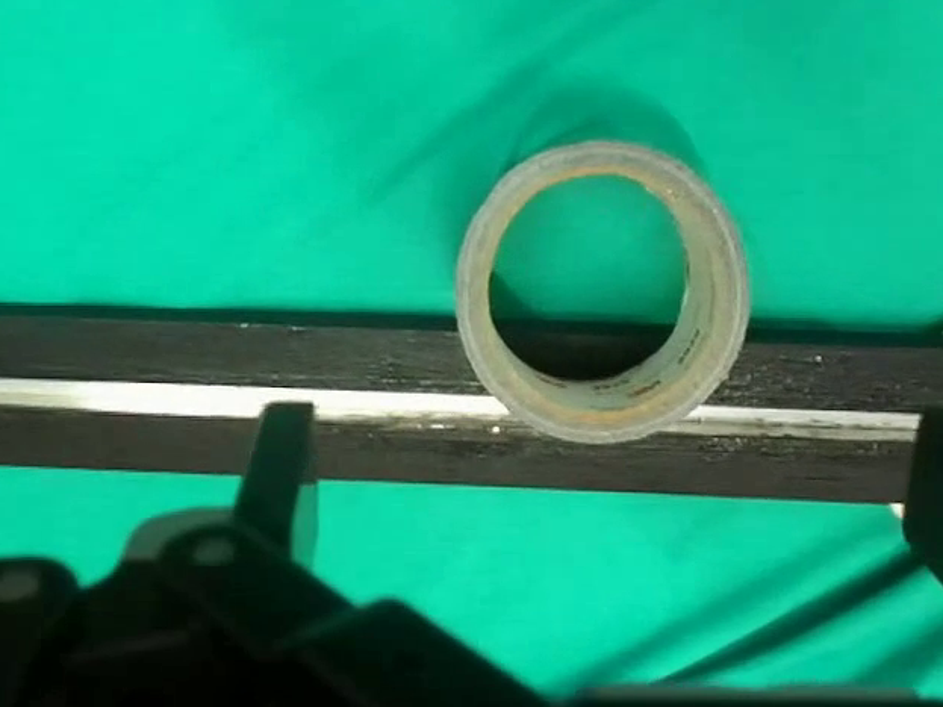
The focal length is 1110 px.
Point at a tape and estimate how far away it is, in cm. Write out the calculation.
Position in the image: (609, 411)
Edges: (603, 141), (603, 442)
Apparent size = 442 - 141 = 301 px
Physical size: about 9.8 cm
Distance = focal length * physical size / apparent size = 1110 * 9.8 / 301 = 36.1 cm
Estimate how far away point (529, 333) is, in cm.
41.7
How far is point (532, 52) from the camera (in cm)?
38.3
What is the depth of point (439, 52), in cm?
38.5
